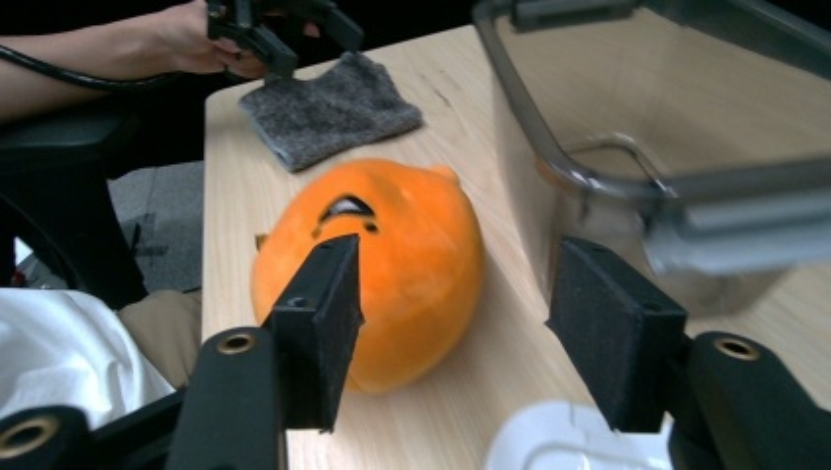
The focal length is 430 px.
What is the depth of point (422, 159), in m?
0.399
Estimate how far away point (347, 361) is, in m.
0.089
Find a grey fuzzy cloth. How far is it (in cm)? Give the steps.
Position in the image: (318, 116)
Opposite edges: (264, 136), (393, 85)
Size in the image = sqrt((393 - 264)^2 + (136 - 85)^2) = 139 px
True size: about 14.1 cm
Depth = focal length * true size / size in the image = 430 * 14.1 / 139 = 43.6 cm
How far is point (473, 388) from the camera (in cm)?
24.0
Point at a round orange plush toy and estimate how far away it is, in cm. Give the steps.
Position in the image: (383, 200)
Opposite edges: (295, 200), (465, 329)
Size in the image = sqrt((465 - 295)^2 + (329 - 200)^2) = 213 px
True size: about 10.9 cm
Depth = focal length * true size / size in the image = 430 * 10.9 / 213 = 22.0 cm
